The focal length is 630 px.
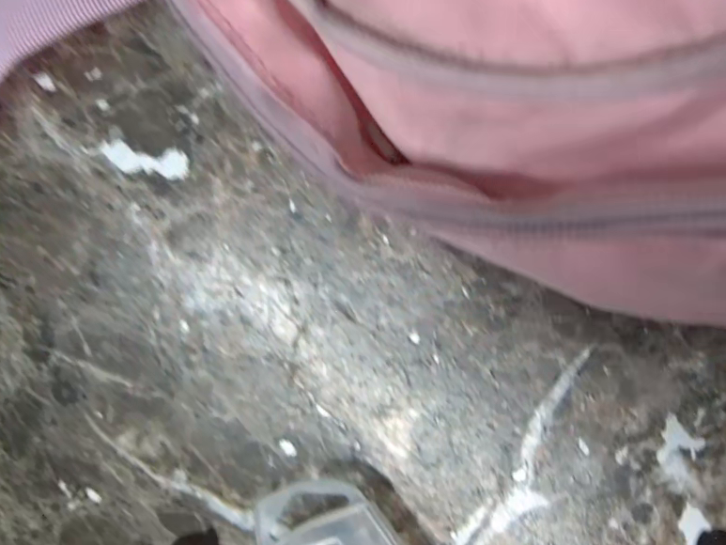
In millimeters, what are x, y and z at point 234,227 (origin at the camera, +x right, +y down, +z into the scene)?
(-38, -14, 205)

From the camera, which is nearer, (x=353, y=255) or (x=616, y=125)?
(x=616, y=125)

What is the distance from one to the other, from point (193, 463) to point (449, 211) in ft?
0.443

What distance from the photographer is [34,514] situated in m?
0.242

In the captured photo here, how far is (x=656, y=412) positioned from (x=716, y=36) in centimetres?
10.6

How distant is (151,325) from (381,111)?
11.5cm

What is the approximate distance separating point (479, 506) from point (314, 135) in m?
0.114

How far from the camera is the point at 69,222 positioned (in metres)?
0.224

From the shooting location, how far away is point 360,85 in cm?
14.3

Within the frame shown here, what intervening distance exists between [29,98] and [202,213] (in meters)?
0.072

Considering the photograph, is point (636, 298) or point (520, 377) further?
point (520, 377)

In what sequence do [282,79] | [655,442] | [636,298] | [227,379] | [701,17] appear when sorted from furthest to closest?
[227,379] → [655,442] → [282,79] → [636,298] → [701,17]

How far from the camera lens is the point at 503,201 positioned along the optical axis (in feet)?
0.406

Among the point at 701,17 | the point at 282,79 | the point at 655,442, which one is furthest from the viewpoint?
the point at 655,442

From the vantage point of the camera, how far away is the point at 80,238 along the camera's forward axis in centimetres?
22.3

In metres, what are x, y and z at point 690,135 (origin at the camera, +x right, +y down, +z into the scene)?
(0.061, -0.024, 0.109)

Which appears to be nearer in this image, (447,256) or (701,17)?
(701,17)

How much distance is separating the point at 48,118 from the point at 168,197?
1.97 inches

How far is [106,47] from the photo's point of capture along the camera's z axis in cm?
21.1

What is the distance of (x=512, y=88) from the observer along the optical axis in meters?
0.112

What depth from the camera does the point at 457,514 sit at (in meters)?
0.193

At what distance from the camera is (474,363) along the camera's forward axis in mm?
185

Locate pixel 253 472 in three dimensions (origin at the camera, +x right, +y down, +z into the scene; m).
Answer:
(-0.032, 0.058, 0.213)
